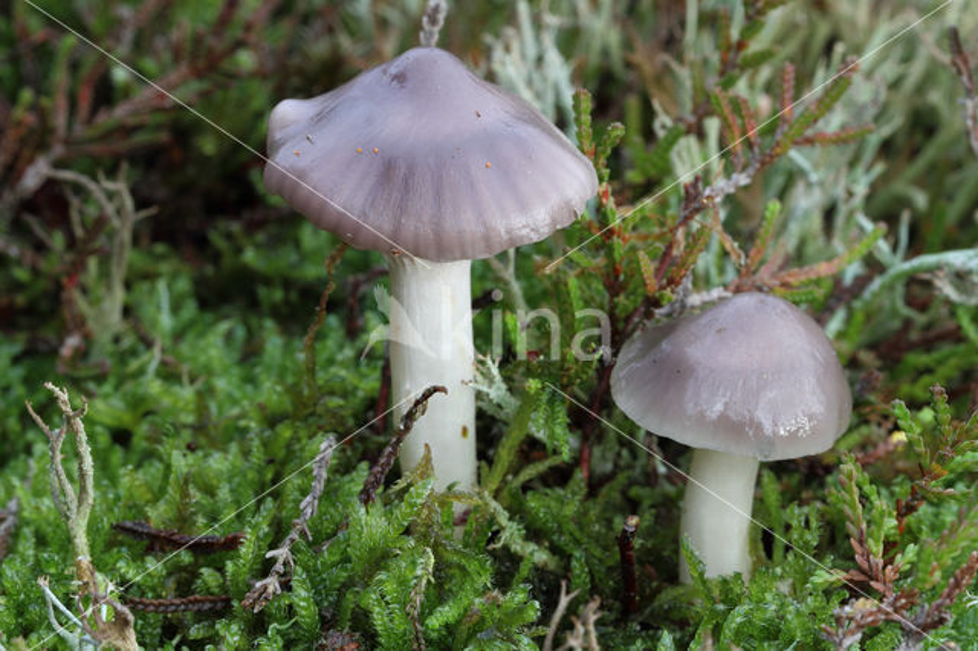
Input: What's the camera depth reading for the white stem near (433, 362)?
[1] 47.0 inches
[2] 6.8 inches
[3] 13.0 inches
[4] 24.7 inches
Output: [2] 6.8 inches
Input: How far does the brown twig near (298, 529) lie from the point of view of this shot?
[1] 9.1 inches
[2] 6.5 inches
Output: [2] 6.5 inches
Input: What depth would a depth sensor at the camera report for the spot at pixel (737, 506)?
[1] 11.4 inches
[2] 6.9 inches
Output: [2] 6.9 inches
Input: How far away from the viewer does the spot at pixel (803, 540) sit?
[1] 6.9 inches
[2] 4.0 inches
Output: [1] 6.9 inches
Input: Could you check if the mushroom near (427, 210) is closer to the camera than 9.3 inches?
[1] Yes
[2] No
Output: [1] Yes
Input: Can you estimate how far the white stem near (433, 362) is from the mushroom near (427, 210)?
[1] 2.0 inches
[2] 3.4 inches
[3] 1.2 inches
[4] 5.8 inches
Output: [3] 1.2 inches
